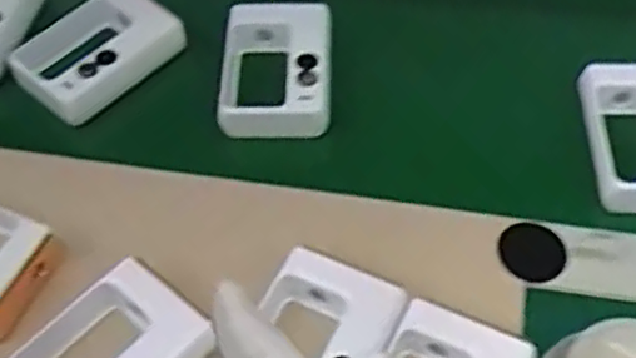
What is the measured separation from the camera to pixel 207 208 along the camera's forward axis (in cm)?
48.7

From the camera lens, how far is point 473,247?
0.47 m

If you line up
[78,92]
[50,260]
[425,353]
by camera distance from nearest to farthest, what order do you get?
[425,353], [50,260], [78,92]

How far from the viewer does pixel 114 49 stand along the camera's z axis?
555 millimetres

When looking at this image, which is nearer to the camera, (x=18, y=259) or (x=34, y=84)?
(x=18, y=259)

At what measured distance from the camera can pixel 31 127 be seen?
54.1cm

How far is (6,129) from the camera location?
54.2cm

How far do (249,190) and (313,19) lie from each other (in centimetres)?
13.5

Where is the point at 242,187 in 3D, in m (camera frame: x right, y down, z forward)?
(-0.044, 0.005, 0.492)

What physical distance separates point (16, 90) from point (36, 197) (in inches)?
3.79

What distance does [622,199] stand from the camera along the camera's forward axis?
468 mm

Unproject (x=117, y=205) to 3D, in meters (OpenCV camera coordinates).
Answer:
(-0.115, 0.015, 0.482)

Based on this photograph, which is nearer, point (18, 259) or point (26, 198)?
point (18, 259)

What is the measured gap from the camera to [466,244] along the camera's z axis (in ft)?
1.55

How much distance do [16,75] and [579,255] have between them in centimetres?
37.2

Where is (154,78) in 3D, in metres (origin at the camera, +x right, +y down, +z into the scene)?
(-0.111, -0.069, 0.572)

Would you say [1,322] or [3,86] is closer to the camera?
[1,322]

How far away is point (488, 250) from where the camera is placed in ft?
1.52

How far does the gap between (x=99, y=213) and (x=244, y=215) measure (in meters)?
0.08

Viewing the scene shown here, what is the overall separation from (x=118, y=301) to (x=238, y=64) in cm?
19.9

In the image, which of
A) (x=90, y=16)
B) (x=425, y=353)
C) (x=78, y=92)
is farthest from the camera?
(x=90, y=16)

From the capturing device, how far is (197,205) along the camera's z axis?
486 millimetres

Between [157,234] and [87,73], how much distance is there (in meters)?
0.12
